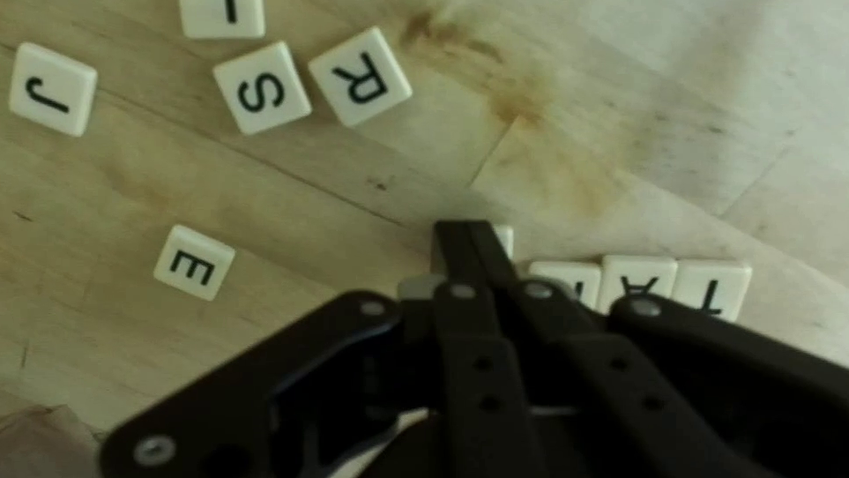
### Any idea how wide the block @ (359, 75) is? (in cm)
Around 2 centimeters

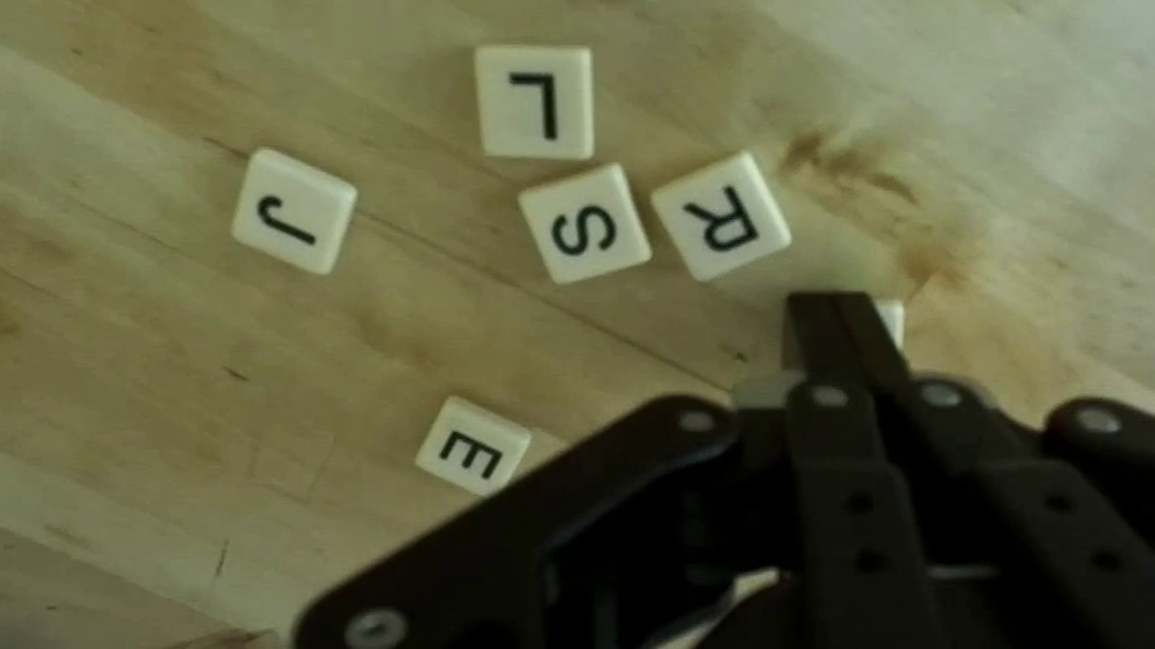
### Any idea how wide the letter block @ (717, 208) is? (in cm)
Around 2 centimeters

